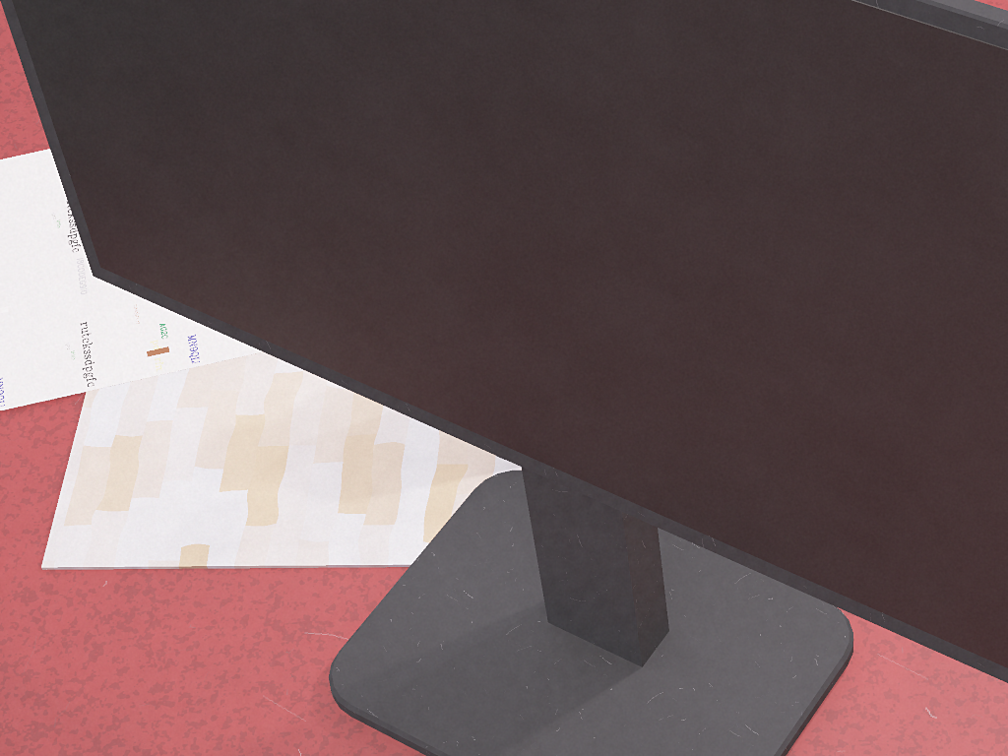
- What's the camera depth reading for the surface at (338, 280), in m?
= 1.122
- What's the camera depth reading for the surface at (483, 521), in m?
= 1.297
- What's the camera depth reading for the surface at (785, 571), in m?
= 1.073
